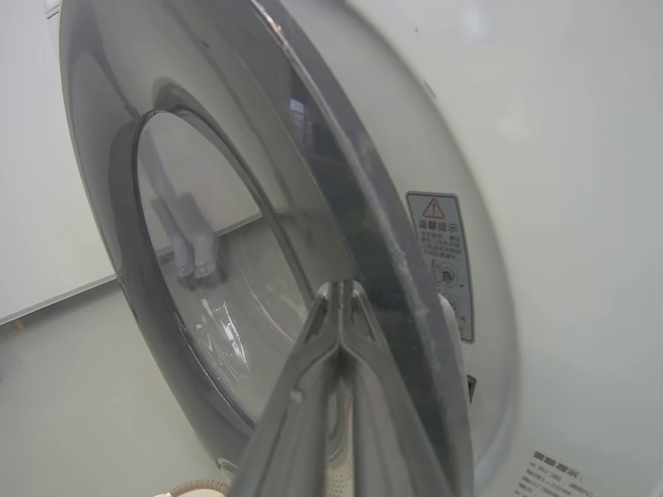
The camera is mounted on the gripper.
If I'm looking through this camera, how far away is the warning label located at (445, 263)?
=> 6.8 in
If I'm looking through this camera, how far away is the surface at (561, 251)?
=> 5.0 in
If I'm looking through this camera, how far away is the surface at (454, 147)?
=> 5.5 in
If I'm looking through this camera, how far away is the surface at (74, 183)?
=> 36.4 in
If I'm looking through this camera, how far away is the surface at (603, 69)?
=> 4.1 in
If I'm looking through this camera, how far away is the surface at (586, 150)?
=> 4.4 in
